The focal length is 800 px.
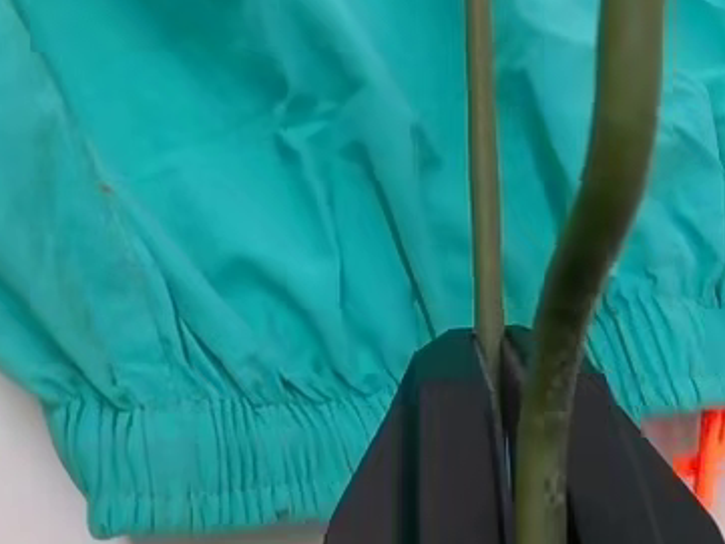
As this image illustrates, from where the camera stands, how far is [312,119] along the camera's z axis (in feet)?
0.60

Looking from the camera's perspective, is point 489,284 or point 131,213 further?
point 131,213

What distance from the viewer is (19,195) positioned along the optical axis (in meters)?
0.15

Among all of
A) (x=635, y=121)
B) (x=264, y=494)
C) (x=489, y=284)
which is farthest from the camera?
(x=264, y=494)

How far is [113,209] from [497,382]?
10.4cm

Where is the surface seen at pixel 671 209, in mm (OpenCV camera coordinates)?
(73, -15, 183)

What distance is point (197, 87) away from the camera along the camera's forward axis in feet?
0.61

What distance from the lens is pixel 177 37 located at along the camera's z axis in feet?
0.62

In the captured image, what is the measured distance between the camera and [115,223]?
15.8 centimetres

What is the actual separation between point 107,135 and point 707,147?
0.464 feet

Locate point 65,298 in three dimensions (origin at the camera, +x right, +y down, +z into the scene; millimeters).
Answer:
(-55, 5, 150)

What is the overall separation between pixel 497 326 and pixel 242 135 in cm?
10.8

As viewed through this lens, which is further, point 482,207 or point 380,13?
point 380,13

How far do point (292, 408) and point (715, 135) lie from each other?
0.13 m

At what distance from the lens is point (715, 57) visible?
8.76 inches

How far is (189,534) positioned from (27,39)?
10.6cm

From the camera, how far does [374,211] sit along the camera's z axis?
179mm

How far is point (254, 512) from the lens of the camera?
0.15m

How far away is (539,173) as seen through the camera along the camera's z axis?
7.14 inches

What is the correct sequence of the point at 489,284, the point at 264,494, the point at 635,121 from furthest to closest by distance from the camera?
the point at 264,494, the point at 489,284, the point at 635,121

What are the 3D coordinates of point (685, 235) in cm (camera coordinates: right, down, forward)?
(7.6, -0.9, 18.3)

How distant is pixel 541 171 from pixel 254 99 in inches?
2.68

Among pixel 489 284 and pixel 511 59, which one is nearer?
pixel 489 284
